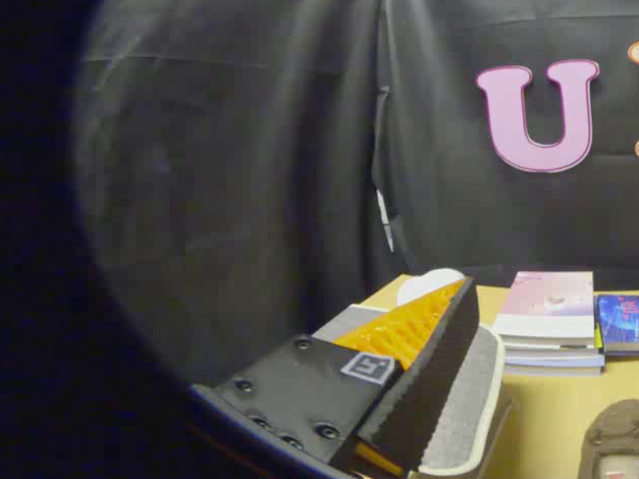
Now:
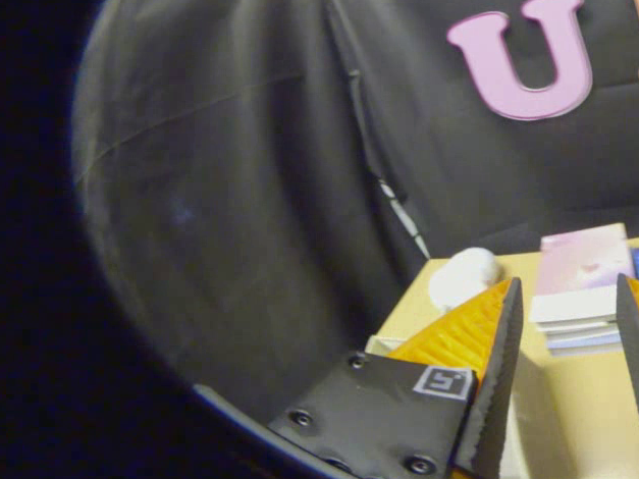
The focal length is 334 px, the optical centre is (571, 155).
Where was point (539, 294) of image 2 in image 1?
[504, 312]
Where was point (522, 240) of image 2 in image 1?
[495, 276]
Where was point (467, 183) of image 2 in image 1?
[455, 214]
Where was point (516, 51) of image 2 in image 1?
[532, 107]
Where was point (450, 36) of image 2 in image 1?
[479, 80]
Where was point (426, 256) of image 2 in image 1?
[399, 271]
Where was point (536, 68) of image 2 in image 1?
[546, 126]
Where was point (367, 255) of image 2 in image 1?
[344, 252]
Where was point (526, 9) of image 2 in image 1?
[550, 71]
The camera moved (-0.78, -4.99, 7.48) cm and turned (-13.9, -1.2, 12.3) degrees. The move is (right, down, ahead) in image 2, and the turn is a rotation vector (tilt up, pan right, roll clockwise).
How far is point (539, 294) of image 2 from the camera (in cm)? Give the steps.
Same point in image 1: (504, 312)
Lens distortion: too large to triangulate
Depth by eye: about 47.8 cm
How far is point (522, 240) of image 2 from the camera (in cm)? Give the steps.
Same point in image 1: (495, 276)
Lens distortion: too large to triangulate
Depth by eye: about 88.6 cm
